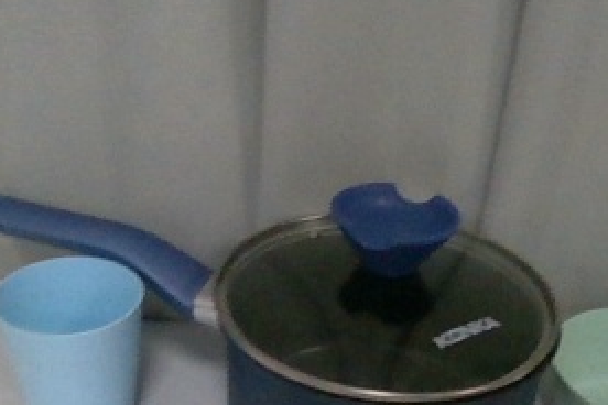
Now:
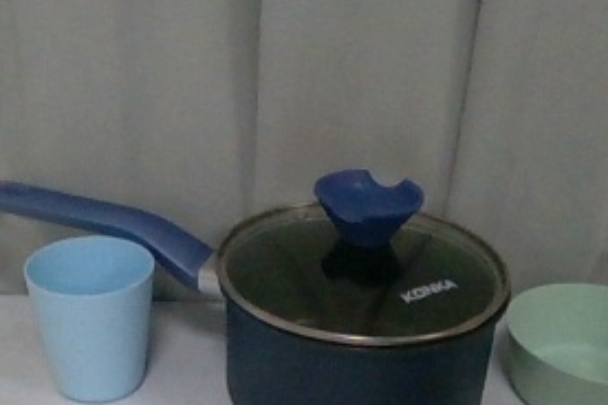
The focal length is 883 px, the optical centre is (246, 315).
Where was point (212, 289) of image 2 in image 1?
[210, 321]
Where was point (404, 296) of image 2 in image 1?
[437, 339]
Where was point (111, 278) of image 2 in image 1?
[94, 310]
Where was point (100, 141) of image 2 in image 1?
[81, 146]
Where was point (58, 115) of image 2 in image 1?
[31, 116]
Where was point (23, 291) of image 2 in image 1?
out of view
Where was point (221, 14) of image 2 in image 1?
out of view
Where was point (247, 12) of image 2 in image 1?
out of view
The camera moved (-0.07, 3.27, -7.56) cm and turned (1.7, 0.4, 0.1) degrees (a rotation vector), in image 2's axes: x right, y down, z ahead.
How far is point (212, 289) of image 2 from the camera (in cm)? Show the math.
Match in image 1: (210, 321)
Lens distortion: small
With the camera's turn undone = (210, 321) rotated by (-1.7, -0.4, -0.1) degrees = (204, 347)
Parallax in y = 347 − 289 = 58 px
Pixels from centre = 347 − 315 = 32 px
Depth = (focal length × move down − pixels from centre × move ahead) / parallax = (883 × 3.27 − 32 × (-7.56)) / 58 = (2887.41 − (-241.92)) / 58 = 3129.33 / 58 = 54.0 cm
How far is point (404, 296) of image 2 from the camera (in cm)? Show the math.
Match in image 1: (437, 339)
Lens distortion: small
With the camera's turn undone = (437, 339) rotated by (-1.7, -0.4, -0.1) degrees = (431, 365)
Parallax in y = 365 − 296 = 69 px
Pixels from centre = 365 − 315 = 50 px
Depth = (focal length × move down − pixels from centre × move ahead) / parallax = (883 × 3.27 − 50 × (-7.56)) / 69 = (2887.41 − (-378)) / 69 = 3265.41 / 69 = 47.3 cm
